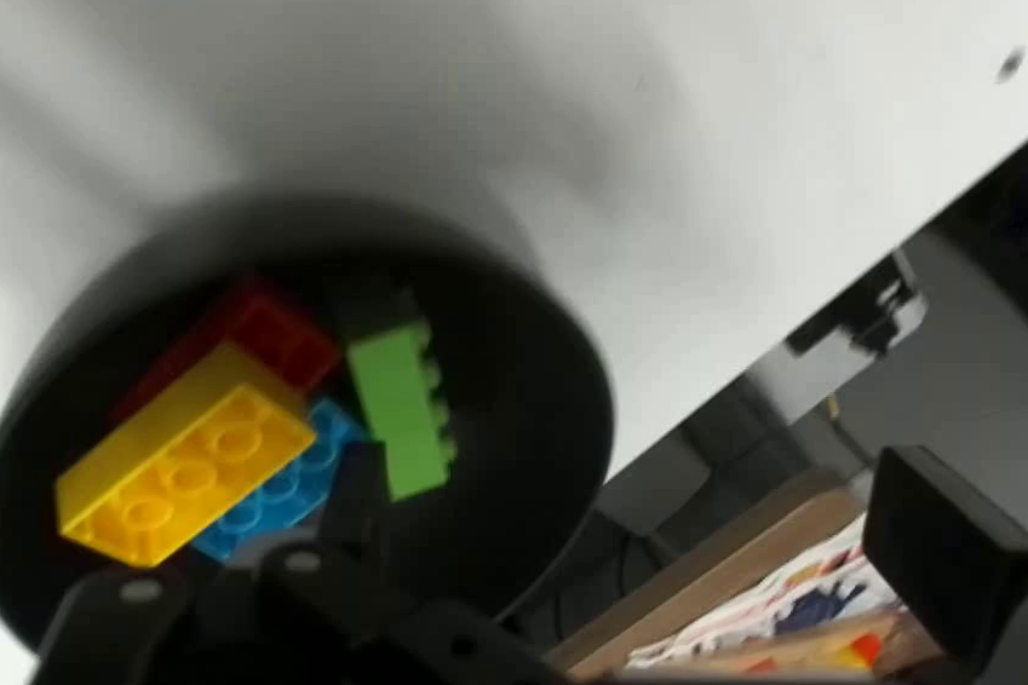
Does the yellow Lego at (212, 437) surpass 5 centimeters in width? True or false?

false

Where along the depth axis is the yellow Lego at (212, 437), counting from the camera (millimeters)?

222

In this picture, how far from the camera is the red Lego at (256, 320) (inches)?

9.3

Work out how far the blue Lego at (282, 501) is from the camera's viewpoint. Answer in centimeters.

27.5

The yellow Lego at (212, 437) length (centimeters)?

6.7

